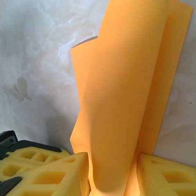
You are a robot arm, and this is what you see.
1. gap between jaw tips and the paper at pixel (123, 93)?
approximately 43 millimetres
